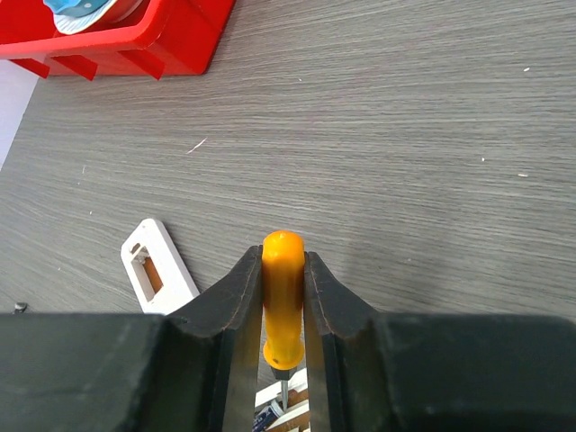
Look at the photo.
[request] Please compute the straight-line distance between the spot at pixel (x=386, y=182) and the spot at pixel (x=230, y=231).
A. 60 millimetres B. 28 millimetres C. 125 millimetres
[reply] C
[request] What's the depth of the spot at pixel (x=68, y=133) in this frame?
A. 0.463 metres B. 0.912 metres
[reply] A
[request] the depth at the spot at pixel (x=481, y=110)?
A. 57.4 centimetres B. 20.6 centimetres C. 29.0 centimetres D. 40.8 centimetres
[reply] B
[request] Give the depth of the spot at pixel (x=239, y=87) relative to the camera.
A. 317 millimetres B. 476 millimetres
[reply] A
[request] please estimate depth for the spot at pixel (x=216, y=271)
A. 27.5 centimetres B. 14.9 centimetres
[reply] A
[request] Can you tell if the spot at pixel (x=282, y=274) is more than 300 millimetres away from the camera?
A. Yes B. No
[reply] B
